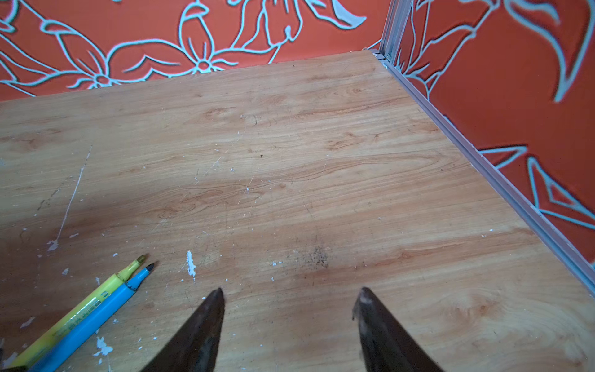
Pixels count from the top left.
Query: How far is the yellow pen at (73,318) in front of your fingers, counting only the gripper's forward direction in millimetres? Reply in plain English.
Result: Looks like 57 millimeters.
Query: Does reaching the yellow pen at (73,318) mean moving the hand left or right? Reply in plain English.
Result: Left!
Query: If you want to line up with the blue pen at (71,343), is it a left or a right move? Reply in plain English.
Result: The blue pen at (71,343)? left.
Query: Compute the distance along the gripper's forward axis from the finger tips to the blue pen at (71,343). In millimetres, please. Reply in plain English.
Result: 43 millimeters.
